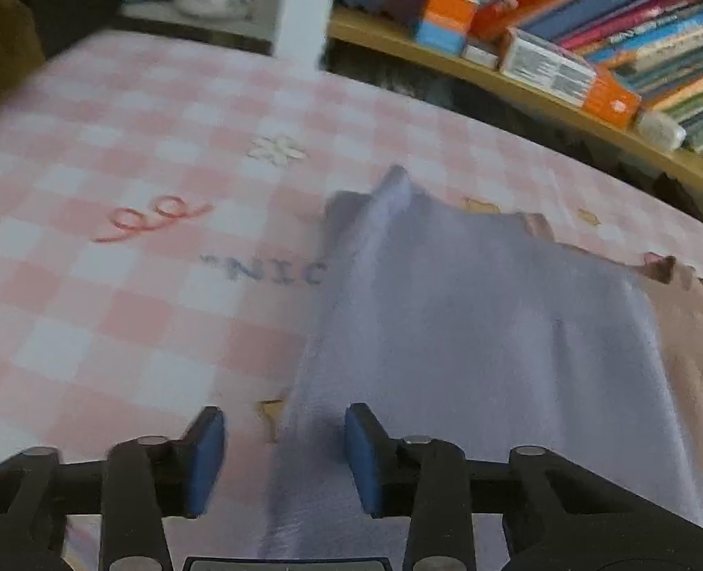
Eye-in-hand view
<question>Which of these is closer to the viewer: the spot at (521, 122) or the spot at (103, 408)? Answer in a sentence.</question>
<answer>Weighing the spot at (521, 122) against the spot at (103, 408) for camera distance, the nearer is the spot at (103, 408).</answer>
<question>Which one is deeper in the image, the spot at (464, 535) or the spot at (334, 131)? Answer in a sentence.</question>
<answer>Looking at the spot at (334, 131) and the spot at (464, 535), the one further back is the spot at (334, 131).</answer>
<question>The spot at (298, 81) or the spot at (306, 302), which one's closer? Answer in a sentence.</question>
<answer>For the spot at (306, 302) versus the spot at (298, 81), closer to the camera is the spot at (306, 302).</answer>
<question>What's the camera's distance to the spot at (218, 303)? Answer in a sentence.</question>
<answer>The camera is separated from the spot at (218, 303) by 8.6 in.</answer>
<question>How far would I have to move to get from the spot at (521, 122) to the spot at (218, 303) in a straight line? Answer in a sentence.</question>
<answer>As the crow flies, the spot at (521, 122) to the spot at (218, 303) is 20.6 in.</answer>
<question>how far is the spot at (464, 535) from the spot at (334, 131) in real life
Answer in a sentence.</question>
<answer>The actual distance between the spot at (334, 131) and the spot at (464, 535) is close to 12.6 in.</answer>
